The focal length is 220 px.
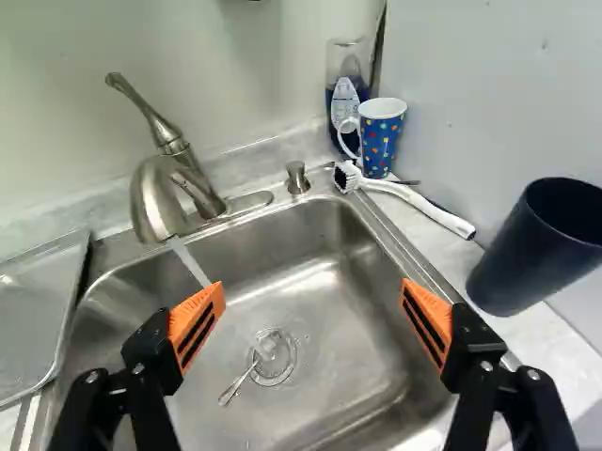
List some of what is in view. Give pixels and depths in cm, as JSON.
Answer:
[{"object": "faucet", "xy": [155, 202], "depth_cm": 22.5}, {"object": "bottle", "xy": [346, 80], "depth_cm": 42.4}, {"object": "basin", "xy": [348, 310], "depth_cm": 53.0}, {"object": "dish brush", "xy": [419, 204], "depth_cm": 42.0}, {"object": "dark tumbler", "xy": [540, 250], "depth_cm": 19.7}, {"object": "blue dotted cup", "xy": [380, 140], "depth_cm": 42.8}]

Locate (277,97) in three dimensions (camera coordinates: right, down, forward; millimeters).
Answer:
(-69, -291, 474)

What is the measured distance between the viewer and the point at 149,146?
44.2 centimetres

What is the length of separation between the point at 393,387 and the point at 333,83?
0.592 meters

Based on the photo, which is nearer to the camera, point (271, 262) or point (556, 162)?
point (556, 162)

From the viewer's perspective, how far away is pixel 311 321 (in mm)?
531

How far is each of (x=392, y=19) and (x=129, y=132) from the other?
0.516 meters

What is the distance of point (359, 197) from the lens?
1.563 feet

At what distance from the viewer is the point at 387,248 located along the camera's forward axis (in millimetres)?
390

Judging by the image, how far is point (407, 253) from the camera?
377 mm

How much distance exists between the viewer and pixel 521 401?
9.9 cm

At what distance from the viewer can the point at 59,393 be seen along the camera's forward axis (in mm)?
297

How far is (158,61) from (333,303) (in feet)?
1.901

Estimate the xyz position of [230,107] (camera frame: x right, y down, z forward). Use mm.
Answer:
(-160, -258, 455)

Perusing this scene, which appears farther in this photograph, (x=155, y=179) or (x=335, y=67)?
(x=335, y=67)

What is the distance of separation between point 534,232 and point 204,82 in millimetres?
528

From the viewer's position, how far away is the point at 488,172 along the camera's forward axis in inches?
12.47
